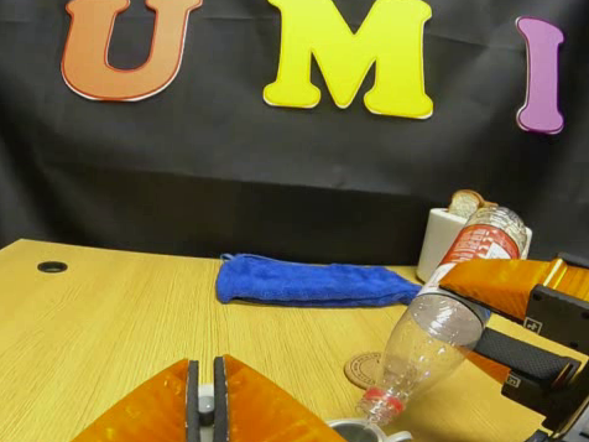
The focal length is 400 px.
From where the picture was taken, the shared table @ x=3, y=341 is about 343 millimetres away.
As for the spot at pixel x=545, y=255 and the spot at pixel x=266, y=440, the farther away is the spot at pixel x=545, y=255.
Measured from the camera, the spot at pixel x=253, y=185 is 767 millimetres away.
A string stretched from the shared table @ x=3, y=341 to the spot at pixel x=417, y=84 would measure 865 millimetres.
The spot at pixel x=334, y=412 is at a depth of 351 millimetres.
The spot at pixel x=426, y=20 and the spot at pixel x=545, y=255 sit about 622 millimetres from each other.
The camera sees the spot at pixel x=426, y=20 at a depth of 734 millimetres.
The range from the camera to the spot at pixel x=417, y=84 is 756 millimetres.
